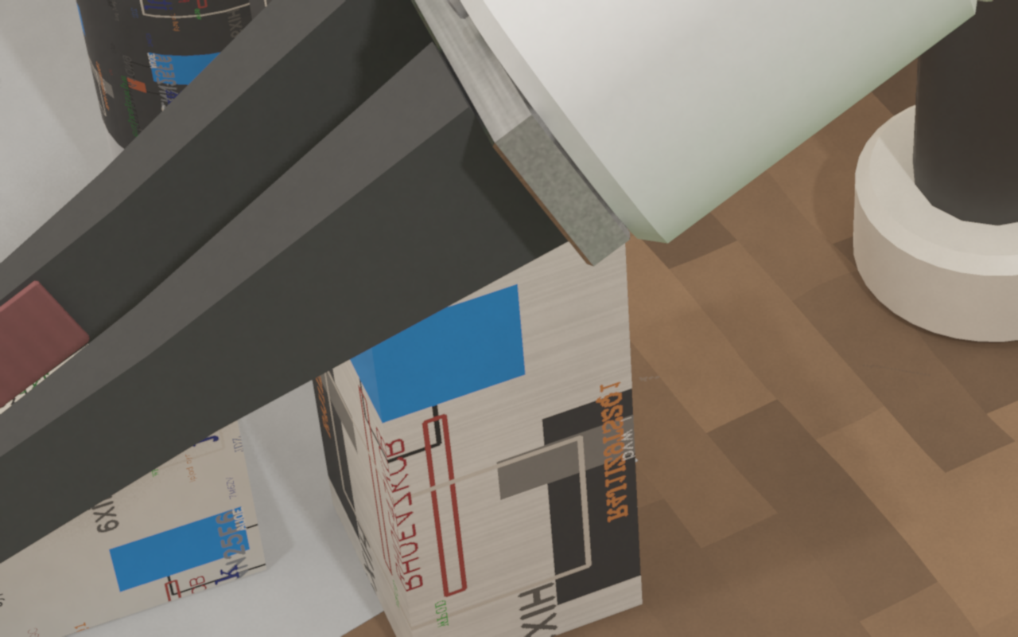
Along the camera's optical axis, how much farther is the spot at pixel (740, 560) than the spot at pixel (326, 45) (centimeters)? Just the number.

41.2

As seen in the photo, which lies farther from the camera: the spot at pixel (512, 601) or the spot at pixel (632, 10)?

spot at pixel (512, 601)

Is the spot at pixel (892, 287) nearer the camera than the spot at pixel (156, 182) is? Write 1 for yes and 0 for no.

0

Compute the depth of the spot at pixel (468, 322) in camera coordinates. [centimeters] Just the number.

66.6

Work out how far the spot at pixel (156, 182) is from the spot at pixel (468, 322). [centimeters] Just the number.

30.2

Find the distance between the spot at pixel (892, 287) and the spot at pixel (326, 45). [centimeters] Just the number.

48.3

